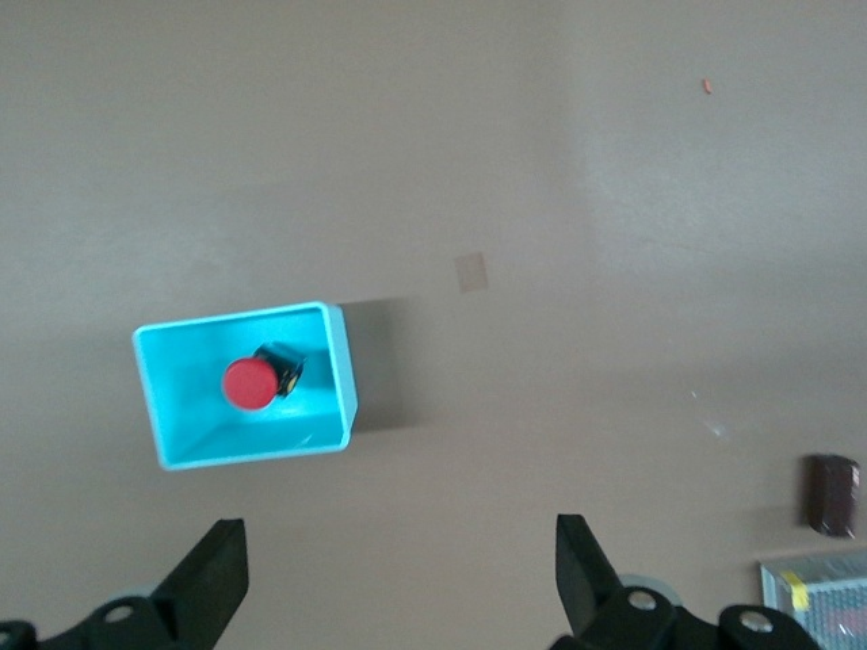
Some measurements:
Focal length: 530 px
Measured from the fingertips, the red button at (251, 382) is 236 millimeters away.
